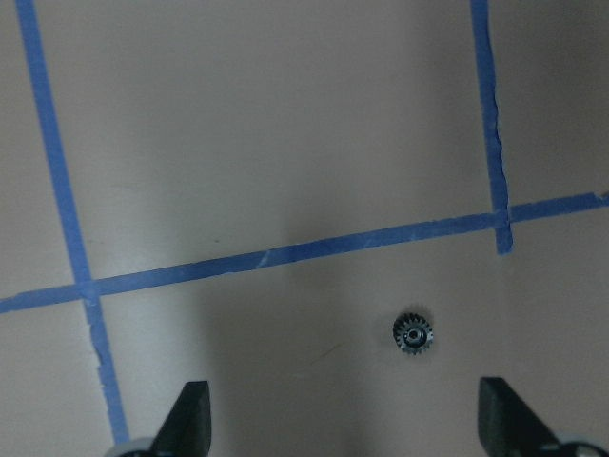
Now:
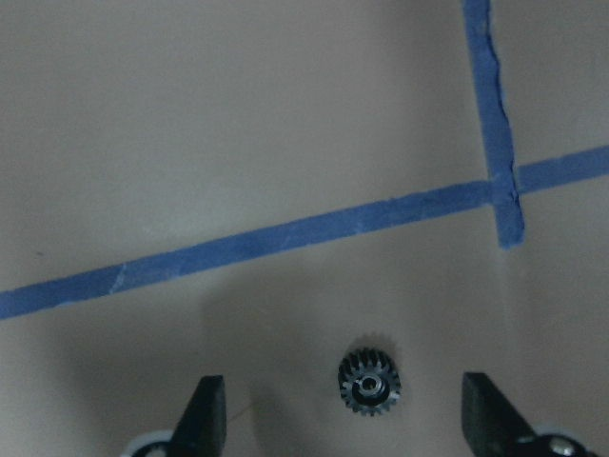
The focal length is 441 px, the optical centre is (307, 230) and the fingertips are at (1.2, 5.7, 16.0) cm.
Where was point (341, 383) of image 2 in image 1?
[396, 332]
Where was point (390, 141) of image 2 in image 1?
[434, 186]
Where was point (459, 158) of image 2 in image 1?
[475, 199]
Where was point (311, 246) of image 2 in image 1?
[383, 246]
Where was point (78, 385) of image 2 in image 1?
[230, 326]
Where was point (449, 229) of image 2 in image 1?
[467, 242]
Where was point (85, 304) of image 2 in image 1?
[240, 274]
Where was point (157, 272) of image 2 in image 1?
[287, 257]
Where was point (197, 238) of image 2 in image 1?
[313, 237]
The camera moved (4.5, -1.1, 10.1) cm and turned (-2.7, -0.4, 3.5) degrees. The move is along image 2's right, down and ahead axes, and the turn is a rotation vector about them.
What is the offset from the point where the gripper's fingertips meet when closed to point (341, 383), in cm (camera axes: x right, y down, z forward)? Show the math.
Match in image 1: (396, 332)
Lens distortion: small
Without the rotation = (396, 332) rotated by (2.7, 0.4, -3.5) degrees = (404, 305)
Shift in y = 305 - 383 = -78 px
Pixels from centre = 305 - 230 = 75 px
Depth = (focal length * move down - pixels from centre * move ahead) / shift = (441 * (-1.1) - 75 * 10.1) / (-78) = (-485.1 - 757.5) / (-78) = -1242.6 / (-78) = 15.9 cm
Right of the camera = (x - centre x) * depth / focal length = (341 - 307) * 15.9 / 441 = 1.2 cm
Down from the camera = (y - centre y) * depth / focal length = (383 - 230) * 15.9 / 441 = 5.5 cm
From the fingertips = (right, down, depth) - fingertips = (1.2, 5.5, 15.9) - (1.2, 5.7, 16.0) = (0.0, -0.2, -0.1) cm
Is that point where the fingertips would close? yes
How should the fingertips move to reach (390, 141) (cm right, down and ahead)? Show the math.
Match in image 1: (434, 186)
Lens distortion: small
Without the rotation = (434, 186) rotated by (2.7, 0.4, -3.5) degrees = (435, 157)
Shift in x = 435 - 390 = 45 px
Pixels from centre = 435 - 307 = 128 px
Depth = (focal length * move right - pixels from centre * move ahead) / shift = (441 * 4.5 - 128 * 10.1) / 45 = (1984.5 - 1292.8) / 45 = 691.7 / 45 = 15.4 cm
Right of the camera = (x - centre x) * depth / focal length = (390 - 307) * 15.4 / 441 = 2.9 cm
Down from the camera = (y - centre y) * depth / focal length = (141 - 230) * 15.4 / 441 = -3.1 cm
From the fingertips = (right, down, depth) - fingertips = (2.9, -3.1, 15.4) - (1.2, 5.7, 16.0) = (1.7, -8.8, -0.6) cm
Is that point where the fingertips would close? no
